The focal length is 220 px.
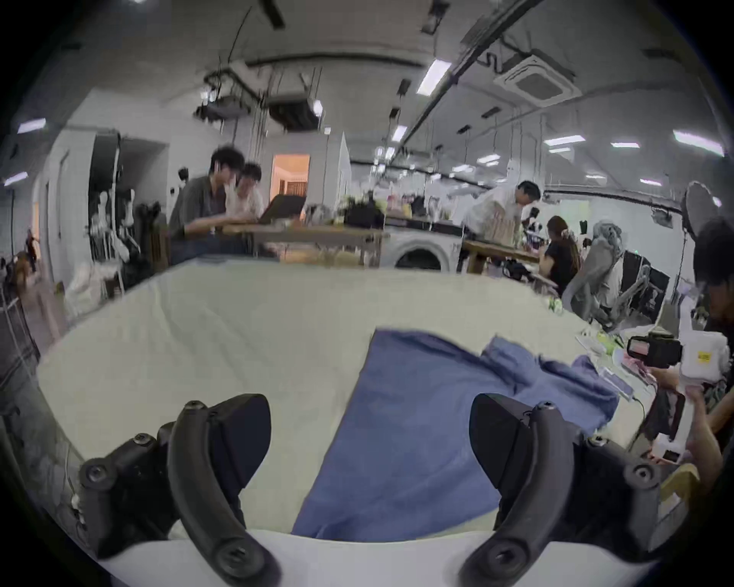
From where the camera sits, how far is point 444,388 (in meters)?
0.355

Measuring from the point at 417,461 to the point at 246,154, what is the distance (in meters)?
6.724

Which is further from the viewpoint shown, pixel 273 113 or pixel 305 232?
pixel 273 113

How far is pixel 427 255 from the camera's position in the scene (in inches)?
59.25

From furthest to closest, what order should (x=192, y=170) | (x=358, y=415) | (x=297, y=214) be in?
(x=192, y=170), (x=297, y=214), (x=358, y=415)

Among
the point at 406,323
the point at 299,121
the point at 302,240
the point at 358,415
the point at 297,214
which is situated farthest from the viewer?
the point at 299,121

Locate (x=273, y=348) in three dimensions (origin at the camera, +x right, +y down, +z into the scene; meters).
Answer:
(-0.195, 0.113, 0.414)

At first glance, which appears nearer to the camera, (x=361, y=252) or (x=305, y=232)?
(x=305, y=232)

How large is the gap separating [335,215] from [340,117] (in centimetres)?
757.2

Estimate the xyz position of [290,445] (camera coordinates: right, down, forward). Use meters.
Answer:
(-0.102, 0.199, 0.231)

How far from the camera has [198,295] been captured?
568 mm

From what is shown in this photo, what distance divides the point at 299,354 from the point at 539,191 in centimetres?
236.5

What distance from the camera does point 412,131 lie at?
5729mm

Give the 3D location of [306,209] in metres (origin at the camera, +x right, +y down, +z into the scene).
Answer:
(-0.449, -0.630, 1.495)

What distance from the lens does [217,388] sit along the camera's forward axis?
289 mm

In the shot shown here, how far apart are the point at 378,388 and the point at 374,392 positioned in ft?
0.038

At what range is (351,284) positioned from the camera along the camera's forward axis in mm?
852

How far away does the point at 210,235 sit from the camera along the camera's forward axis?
110.2 cm

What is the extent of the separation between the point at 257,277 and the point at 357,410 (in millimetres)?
703

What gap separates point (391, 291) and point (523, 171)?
280.18 inches

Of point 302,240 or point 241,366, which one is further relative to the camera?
point 302,240

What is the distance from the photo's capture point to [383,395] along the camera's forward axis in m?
0.332

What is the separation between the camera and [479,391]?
346 mm
